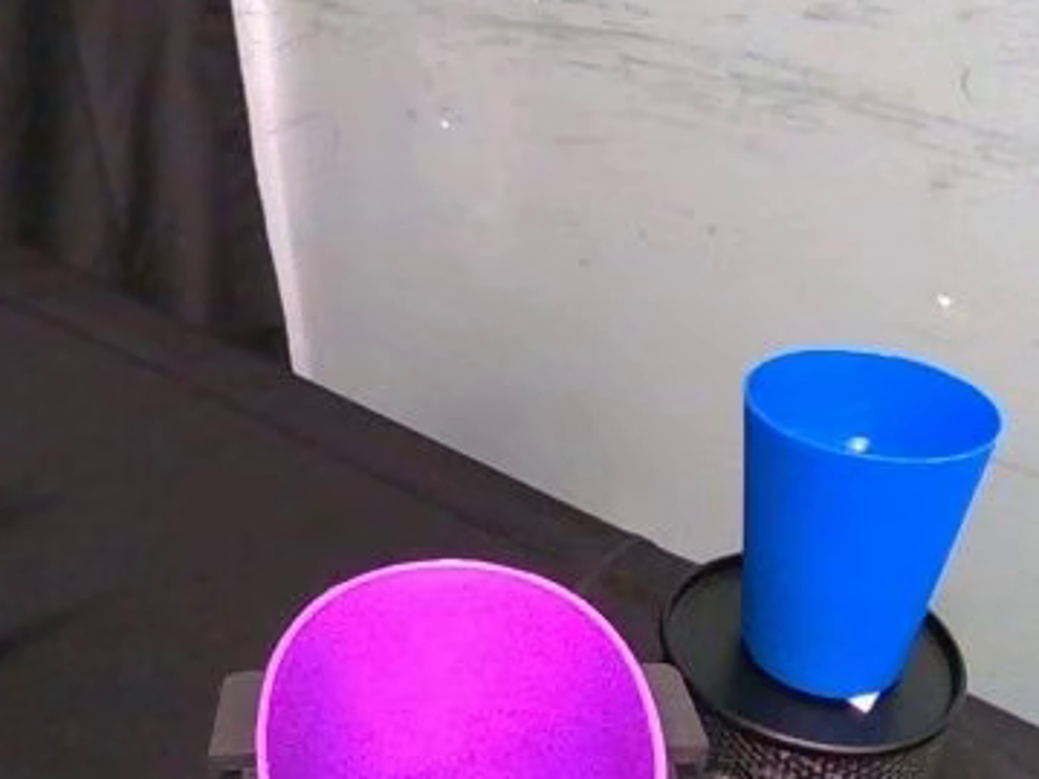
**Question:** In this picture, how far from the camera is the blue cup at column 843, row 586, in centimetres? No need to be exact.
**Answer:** 29

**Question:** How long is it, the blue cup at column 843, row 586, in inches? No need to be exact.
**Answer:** 4

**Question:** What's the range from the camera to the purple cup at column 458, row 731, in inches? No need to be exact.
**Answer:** 7

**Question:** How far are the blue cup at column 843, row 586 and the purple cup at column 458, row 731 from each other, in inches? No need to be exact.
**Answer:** 6

